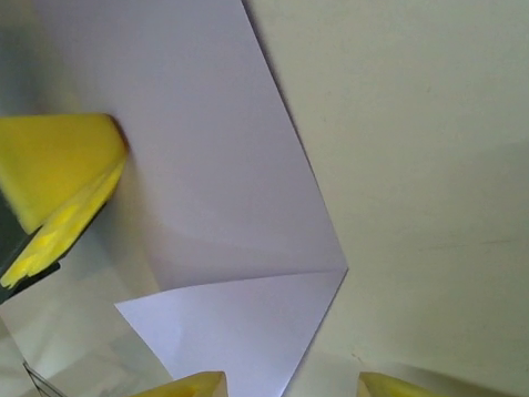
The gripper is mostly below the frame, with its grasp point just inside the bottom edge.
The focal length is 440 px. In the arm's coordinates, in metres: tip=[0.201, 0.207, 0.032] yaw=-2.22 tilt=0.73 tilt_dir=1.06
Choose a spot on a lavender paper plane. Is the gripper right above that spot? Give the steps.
Lavender paper plane: at (159, 47)
Going straight down, the gripper lands at: (352, 335)
Offset right in the picture ≈ -0.065 m
Offset up in the picture ≈ 0.060 m
Picture right, in the arm's axes = (cos(yaw), sin(yaw)) = (cos(-2.22), sin(-2.22)) = (-0.605, -0.797)
Picture up, in the arm's axes = (-sin(yaw), cos(yaw)) = (0.797, -0.605)
Move = offset right · picture right + offset up · picture up = -0.065 · (-0.605, -0.797) + 0.060 · (0.797, -0.605) = (0.087, 0.016) m
Target = tip + move = (0.201, 0.207) + (0.087, 0.016) = (0.288, 0.223) m
Distance to move = √(0.087² + 0.016²) = 0.088 m
Lined up (within 0.02 m)? 0.088 ≥ 0.02, so no
